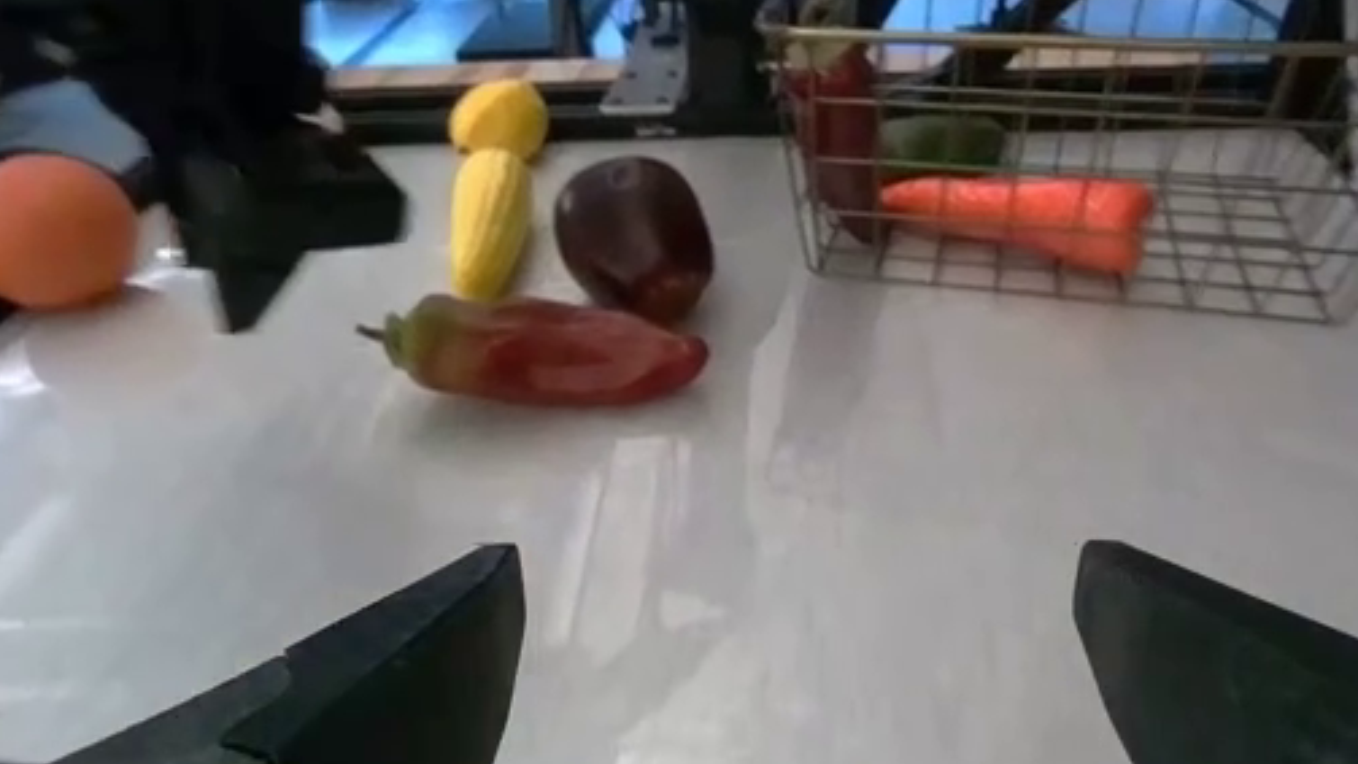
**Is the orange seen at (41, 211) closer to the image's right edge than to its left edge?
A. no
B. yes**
A

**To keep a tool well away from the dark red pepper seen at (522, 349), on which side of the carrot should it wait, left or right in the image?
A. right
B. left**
A

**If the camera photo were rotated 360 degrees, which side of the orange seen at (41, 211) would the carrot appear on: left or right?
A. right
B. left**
A

